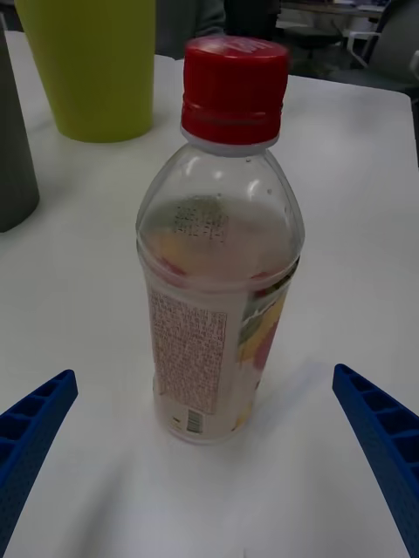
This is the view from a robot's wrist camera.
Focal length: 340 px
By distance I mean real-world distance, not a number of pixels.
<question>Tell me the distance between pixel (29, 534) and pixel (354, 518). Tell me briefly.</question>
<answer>Close to 182mm.</answer>
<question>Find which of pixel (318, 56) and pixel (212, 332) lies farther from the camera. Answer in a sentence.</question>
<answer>Pixel (318, 56) is further.</answer>
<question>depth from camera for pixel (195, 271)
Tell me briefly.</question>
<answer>Roughly 119mm.</answer>
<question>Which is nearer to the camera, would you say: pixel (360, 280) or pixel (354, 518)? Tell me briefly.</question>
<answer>Should be pixel (354, 518).</answer>
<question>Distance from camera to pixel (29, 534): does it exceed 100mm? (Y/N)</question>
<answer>Y</answer>
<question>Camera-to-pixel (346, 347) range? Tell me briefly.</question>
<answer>Close to 279mm.</answer>
